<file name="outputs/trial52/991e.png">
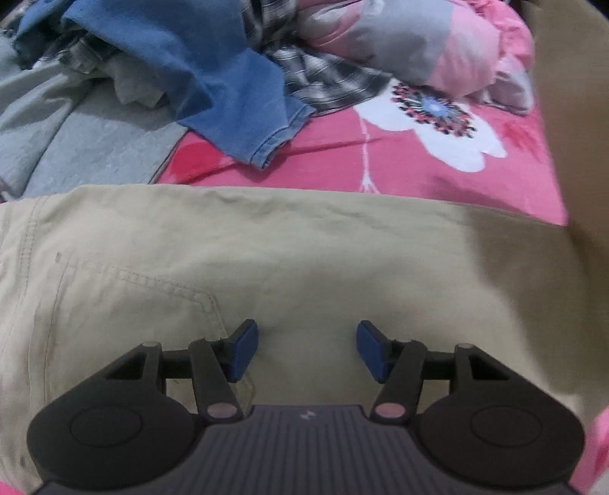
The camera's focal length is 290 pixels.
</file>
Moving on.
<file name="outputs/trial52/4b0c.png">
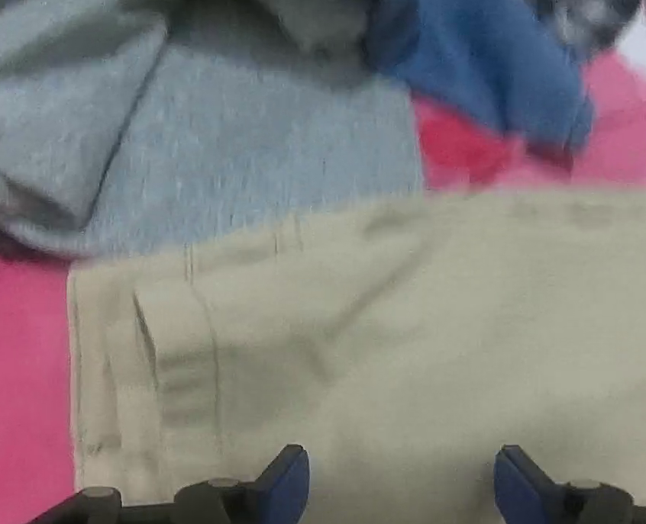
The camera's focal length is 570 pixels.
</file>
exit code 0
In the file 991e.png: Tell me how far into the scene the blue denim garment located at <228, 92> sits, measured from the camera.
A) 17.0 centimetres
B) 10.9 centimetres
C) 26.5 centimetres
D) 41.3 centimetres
C) 26.5 centimetres
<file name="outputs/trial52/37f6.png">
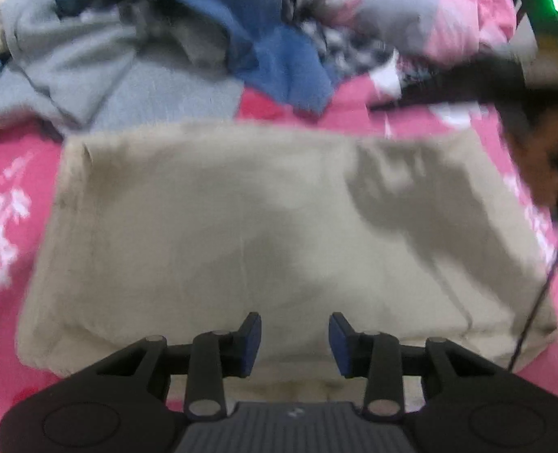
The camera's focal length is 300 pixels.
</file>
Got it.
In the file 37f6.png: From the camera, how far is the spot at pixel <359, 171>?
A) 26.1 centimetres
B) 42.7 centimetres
A) 26.1 centimetres
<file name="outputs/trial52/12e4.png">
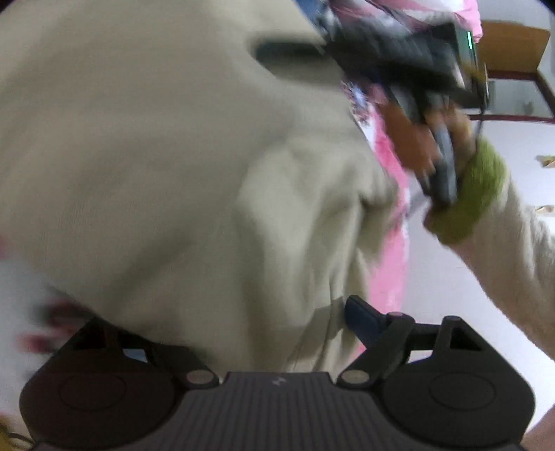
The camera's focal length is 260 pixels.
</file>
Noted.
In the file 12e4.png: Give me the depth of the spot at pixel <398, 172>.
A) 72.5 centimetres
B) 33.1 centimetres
A) 72.5 centimetres
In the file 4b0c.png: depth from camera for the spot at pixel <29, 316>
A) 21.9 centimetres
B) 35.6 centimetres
A) 21.9 centimetres
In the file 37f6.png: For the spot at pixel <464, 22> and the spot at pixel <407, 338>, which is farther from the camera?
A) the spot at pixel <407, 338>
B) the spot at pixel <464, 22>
B) the spot at pixel <464, 22>
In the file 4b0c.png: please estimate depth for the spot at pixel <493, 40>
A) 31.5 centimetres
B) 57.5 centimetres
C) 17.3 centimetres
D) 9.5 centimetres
A) 31.5 centimetres
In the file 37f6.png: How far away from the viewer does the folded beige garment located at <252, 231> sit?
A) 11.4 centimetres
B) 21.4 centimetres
B) 21.4 centimetres
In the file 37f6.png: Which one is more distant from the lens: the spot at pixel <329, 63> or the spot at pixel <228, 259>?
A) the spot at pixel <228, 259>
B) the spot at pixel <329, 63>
B) the spot at pixel <329, 63>
